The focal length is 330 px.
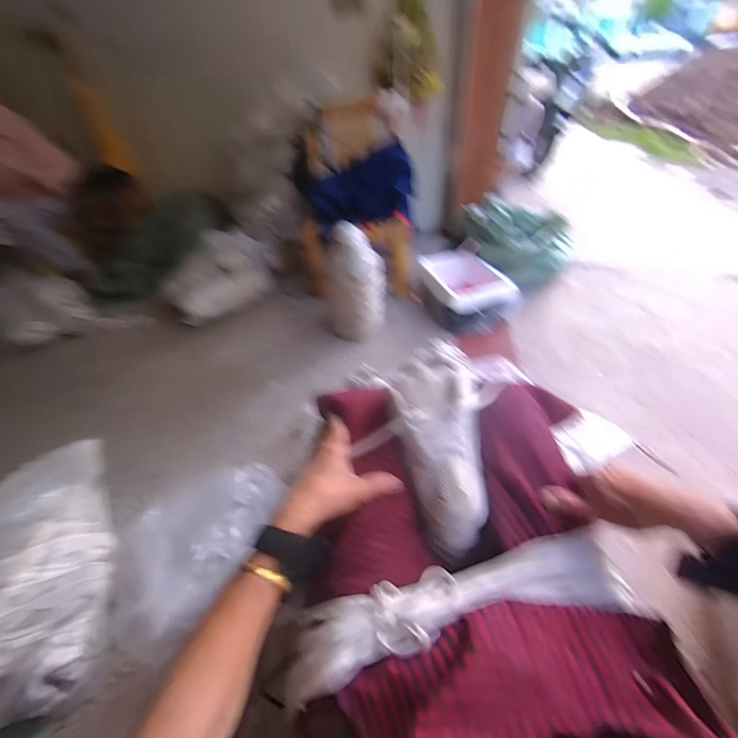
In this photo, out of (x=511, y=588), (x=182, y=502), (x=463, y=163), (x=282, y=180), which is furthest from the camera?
(x=463, y=163)

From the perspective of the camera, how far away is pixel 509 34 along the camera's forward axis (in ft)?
4.459

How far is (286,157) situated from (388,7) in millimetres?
765

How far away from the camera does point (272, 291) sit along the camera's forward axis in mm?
1660

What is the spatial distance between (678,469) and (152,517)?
133.5cm

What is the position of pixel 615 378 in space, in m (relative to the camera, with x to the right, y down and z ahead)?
(0.870, 0.034, 1.180)

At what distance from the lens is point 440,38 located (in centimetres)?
142.9

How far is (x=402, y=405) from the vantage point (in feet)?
1.369

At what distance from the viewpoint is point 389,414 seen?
0.447m

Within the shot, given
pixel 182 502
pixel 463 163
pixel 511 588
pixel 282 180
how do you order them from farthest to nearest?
1. pixel 463 163
2. pixel 282 180
3. pixel 182 502
4. pixel 511 588

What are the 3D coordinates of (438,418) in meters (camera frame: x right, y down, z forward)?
(0.087, 0.063, 0.420)

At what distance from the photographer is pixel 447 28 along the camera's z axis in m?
1.395

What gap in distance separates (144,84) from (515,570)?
2.522 metres

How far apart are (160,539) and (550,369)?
1.295m

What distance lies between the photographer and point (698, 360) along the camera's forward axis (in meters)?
1.409

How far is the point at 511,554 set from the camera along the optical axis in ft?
1.208

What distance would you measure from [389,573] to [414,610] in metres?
0.052

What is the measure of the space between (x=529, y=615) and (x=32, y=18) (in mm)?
2876

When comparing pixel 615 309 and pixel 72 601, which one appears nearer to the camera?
pixel 72 601

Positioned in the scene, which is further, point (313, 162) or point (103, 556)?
point (313, 162)

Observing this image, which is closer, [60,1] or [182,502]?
[182,502]

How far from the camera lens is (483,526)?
0.400 metres

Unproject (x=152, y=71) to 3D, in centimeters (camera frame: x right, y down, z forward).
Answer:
(-108.3, -148.7, 167.7)
